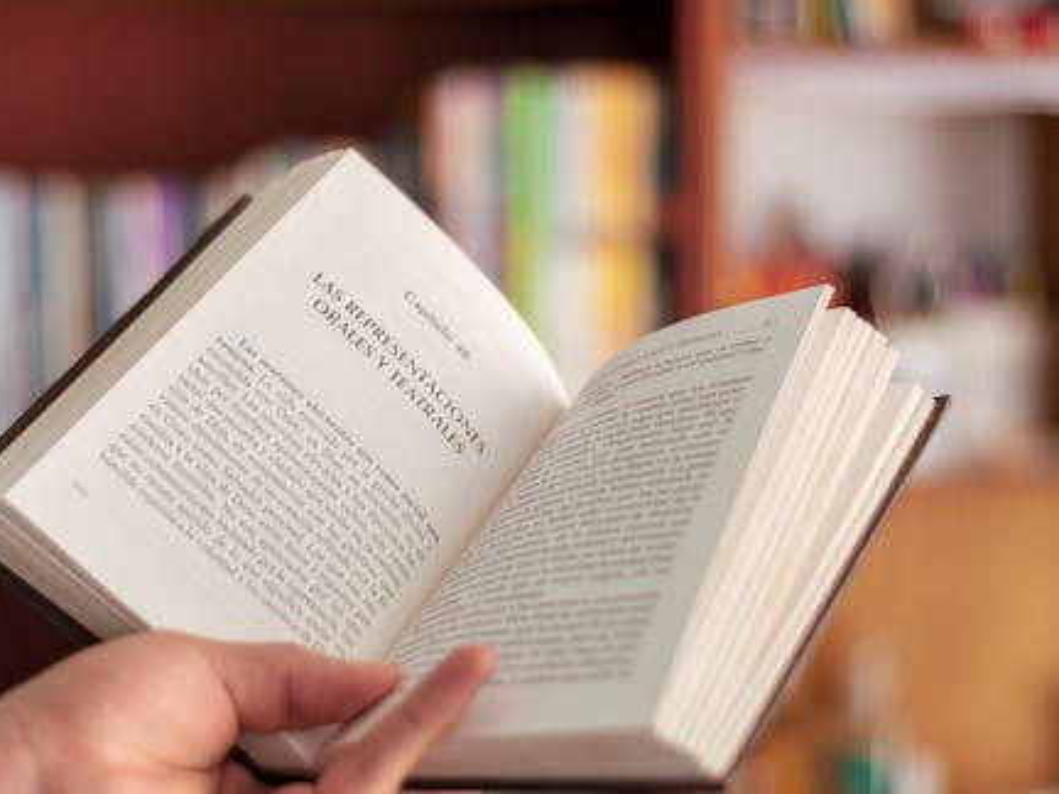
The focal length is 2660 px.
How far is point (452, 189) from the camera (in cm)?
110.0
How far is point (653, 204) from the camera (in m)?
1.120
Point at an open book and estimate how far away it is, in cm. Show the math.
Pixel: (452, 483)
Endpoints: (18, 425), (864, 542)
Size in pixels = √((864 - 18)² + (542 - 425)²) = 854 px
Physical size ≈ 23.0 cm
Distance from the camera = focal length × physical size / size in pixels = 2660 × 23.0 / 854 = 71.6 cm
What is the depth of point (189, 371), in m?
0.732
